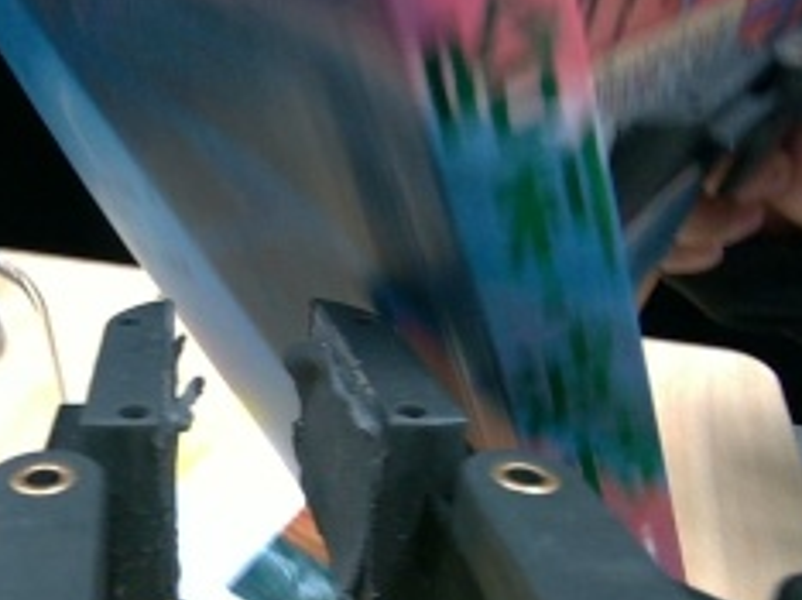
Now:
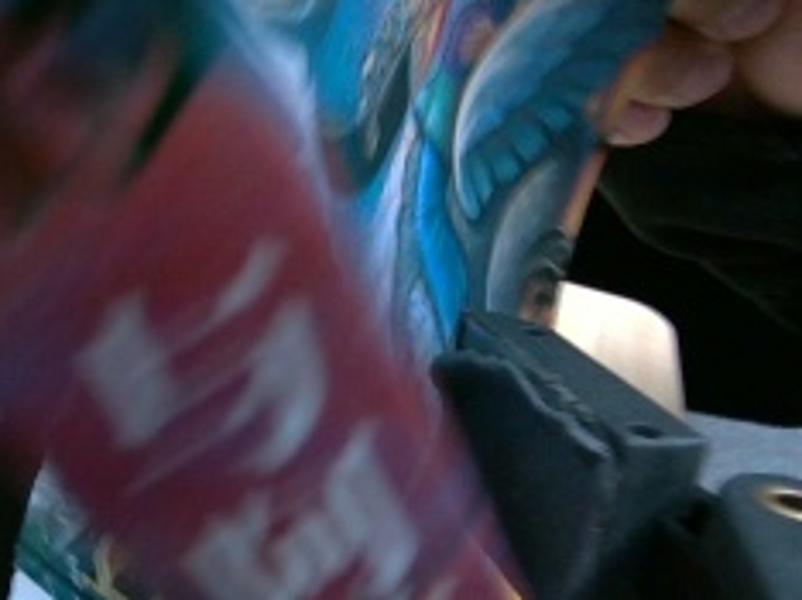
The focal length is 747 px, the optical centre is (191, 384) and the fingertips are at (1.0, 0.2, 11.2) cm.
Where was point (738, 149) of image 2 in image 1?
[784, 261]
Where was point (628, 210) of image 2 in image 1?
[706, 304]
